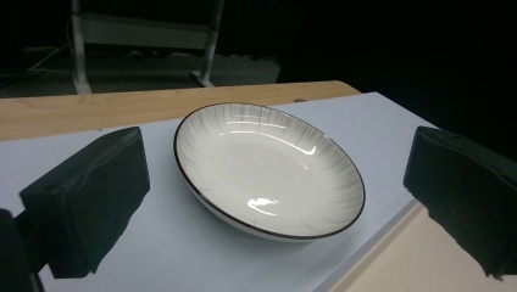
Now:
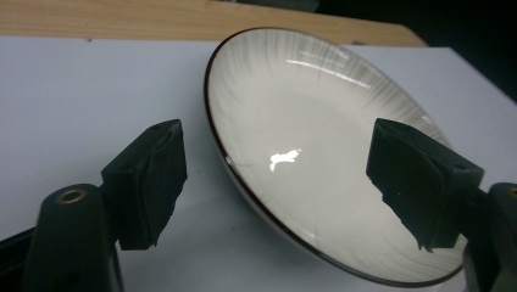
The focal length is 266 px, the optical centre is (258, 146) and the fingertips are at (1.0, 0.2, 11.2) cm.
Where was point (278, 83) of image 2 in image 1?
[229, 138]
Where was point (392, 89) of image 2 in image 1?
[310, 129]
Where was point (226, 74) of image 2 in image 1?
[188, 137]
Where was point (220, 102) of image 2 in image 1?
[185, 154]
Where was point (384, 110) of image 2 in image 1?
[309, 143]
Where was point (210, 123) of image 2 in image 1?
[179, 167]
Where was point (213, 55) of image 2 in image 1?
[179, 127]
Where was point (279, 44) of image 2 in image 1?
[225, 113]
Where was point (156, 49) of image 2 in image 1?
[142, 129]
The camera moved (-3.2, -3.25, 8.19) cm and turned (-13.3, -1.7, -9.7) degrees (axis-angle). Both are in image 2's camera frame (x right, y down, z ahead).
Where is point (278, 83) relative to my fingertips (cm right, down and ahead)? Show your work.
In image 1: (229, 138)
Lens distortion: small
Without the rotation = (229, 138) rotated by (13.3, 1.7, 9.7) degrees = (243, 71)
Shift in x = 243 - 278 = -35 px
Pixels from centre = 243 - 258 = -15 px
Depth = (focal length * move right - pixels from centre * move ahead) / shift = (266 * (-3.2) - (-15) * 8.19) / (-35) = (-851.2 - (-122.85)) / (-35) = -728.35 / (-35) = 20.8 cm
Right of the camera = (x - centre x) * depth / focal length = (278 - 258) * 20.8 / 266 = 1.6 cm
Down from the camera = (y - centre y) * depth / focal length = (83 - 146) * 20.8 / 266 = -4.9 cm
Offset = (right, down, depth) - fingertips = (1.6, -4.9, 20.8) - (1.0, 0.2, 11.2) = (0.6, -5.1, 9.6) cm
Is that point where the fingertips would close? no
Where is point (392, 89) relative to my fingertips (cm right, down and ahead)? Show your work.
In image 1: (310, 129)
Lens distortion: small
Without the rotation = (310, 129) rotated by (13.3, 1.7, 9.7) degrees = (328, 75)
Shift in x = 328 - 392 = -64 px
Pixels from centre = 328 - 258 = 70 px
Depth = (focal length * move right - pixels from centre * move ahead) / shift = (266 * (-3.2) - 70 * 8.19) / (-64) = (-851.2 - 573.3) / (-64) = -1424.5 / (-64) = 22.3 cm
Right of the camera = (x - centre x) * depth / focal length = (392 - 258) * 22.3 / 266 = 11.2 cm
Down from the camera = (y - centre y) * depth / focal length = (89 - 146) * 22.3 / 266 = -4.8 cm
Offset = (right, down, depth) - fingertips = (11.2, -4.8, 22.3) - (1.0, 0.2, 11.2) = (10.2, -5.0, 11.1) cm
Is that point where the fingertips would close? no
